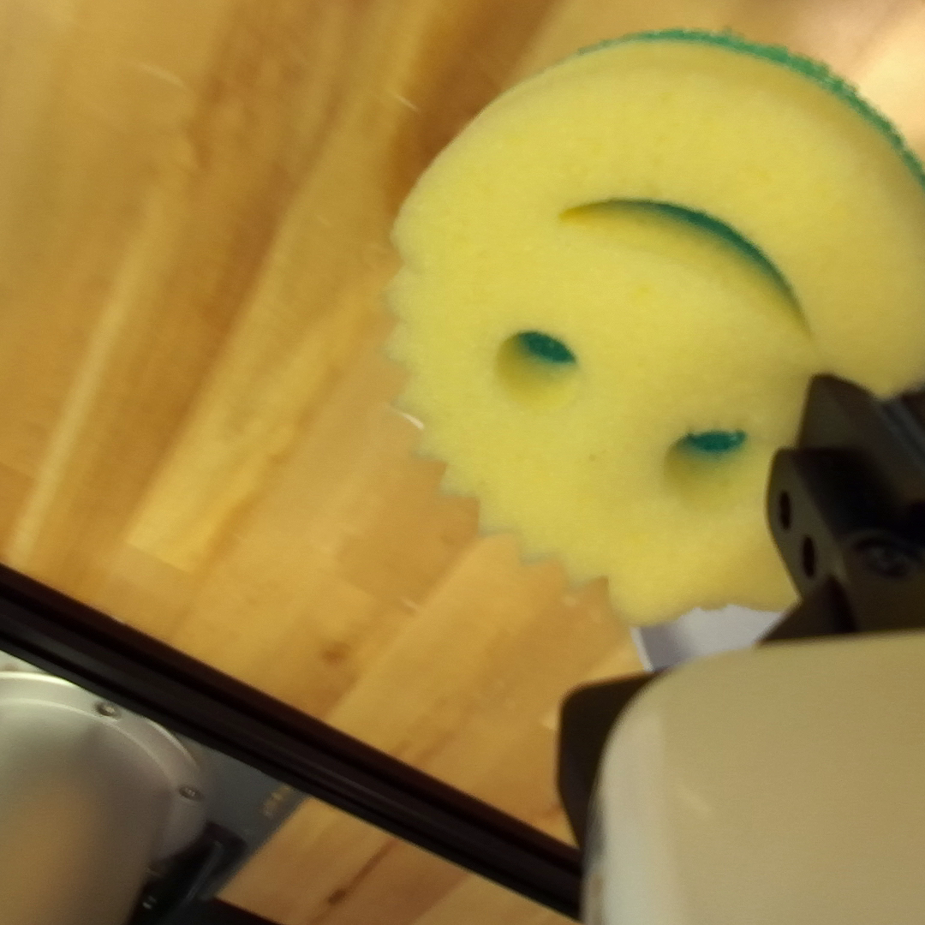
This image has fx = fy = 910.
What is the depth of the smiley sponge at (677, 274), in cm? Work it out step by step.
Actual span ≈ 9.4 cm
Endpoints: (513, 536), (811, 62)
Span in pixels = √((811 − 513)² + (536 − 62)²) = 560 px
Distance from the camera = focal length × actual span ÷ span in pixels = 910 × 9.4 ÷ 560 = 15.3 cm
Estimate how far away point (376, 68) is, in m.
0.233
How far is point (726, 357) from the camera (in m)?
0.145
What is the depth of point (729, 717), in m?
0.072
